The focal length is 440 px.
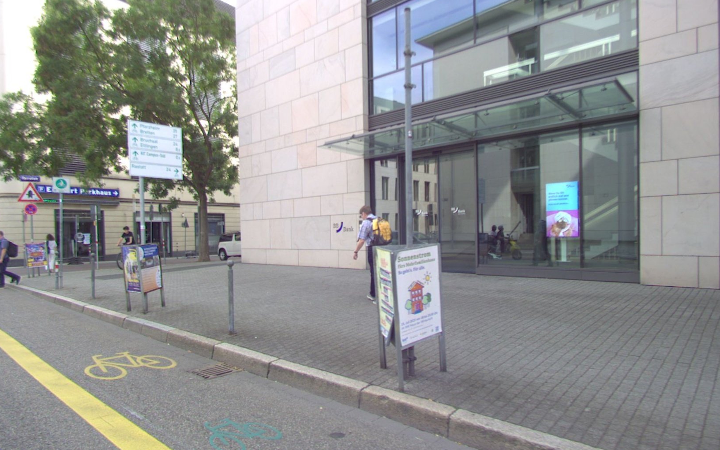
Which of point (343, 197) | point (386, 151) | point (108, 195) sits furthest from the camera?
point (108, 195)

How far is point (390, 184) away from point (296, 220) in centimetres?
366

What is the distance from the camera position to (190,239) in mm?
34937

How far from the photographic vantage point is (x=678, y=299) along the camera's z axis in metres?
7.35

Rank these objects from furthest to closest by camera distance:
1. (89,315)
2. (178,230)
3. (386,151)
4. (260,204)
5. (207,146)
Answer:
(178,230) → (207,146) → (260,204) → (386,151) → (89,315)

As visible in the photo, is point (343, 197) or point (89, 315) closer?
point (89, 315)

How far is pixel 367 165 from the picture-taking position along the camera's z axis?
13.6 meters

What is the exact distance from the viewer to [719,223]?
8102 mm

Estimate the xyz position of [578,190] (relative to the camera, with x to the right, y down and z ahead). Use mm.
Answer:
(12586, -1921, 26016)

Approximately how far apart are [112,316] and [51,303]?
3979 mm

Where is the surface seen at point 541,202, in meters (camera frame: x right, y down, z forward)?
(11.07, -1.30, 27.39)

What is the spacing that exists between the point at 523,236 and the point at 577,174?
206 inches

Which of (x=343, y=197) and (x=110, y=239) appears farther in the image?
(x=110, y=239)

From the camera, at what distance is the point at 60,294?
11076 mm

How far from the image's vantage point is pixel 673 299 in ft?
24.1

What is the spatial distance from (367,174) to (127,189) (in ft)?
79.8

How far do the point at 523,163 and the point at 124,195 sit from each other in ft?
91.5

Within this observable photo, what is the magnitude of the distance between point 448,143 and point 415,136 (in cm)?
762

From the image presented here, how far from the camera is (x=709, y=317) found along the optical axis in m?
6.03

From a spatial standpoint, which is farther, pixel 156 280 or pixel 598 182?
pixel 598 182

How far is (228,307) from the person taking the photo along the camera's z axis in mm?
8107

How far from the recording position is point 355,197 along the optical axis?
13.8 m

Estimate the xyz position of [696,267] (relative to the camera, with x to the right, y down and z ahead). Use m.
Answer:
(6.17, 0.75, 8.30)
